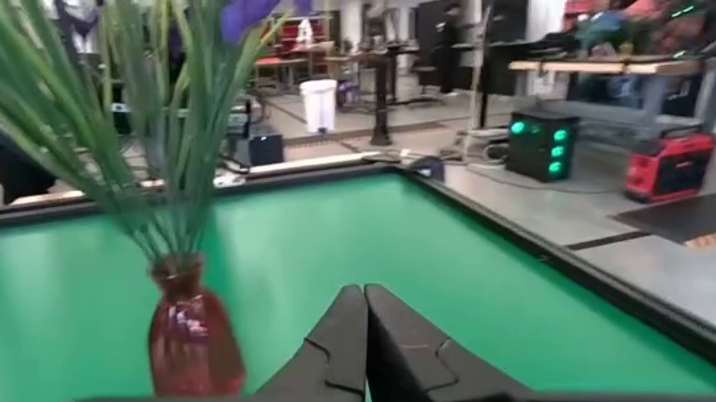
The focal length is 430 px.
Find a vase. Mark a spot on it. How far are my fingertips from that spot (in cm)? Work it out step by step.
Where the fingertips would meet: pixel (354, 309), depth: about 10.9 cm
Vase: pixel (194, 339), depth: about 26.7 cm
Ahead = object depth - fingertip depth = 26.7 - 10.9 = 15.8 cm
Right of the fingertips: about -8.4 cm
Down from the fingertips: about 4.6 cm
Total distance = sqrt(ahead^2 + right^2 + down^2) = sqrt(15.8^2 + (-8.4)^2 + 4.6^2) = 18.5 cm
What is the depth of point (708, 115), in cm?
268.9
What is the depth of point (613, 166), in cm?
337.0
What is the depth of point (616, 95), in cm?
293.3
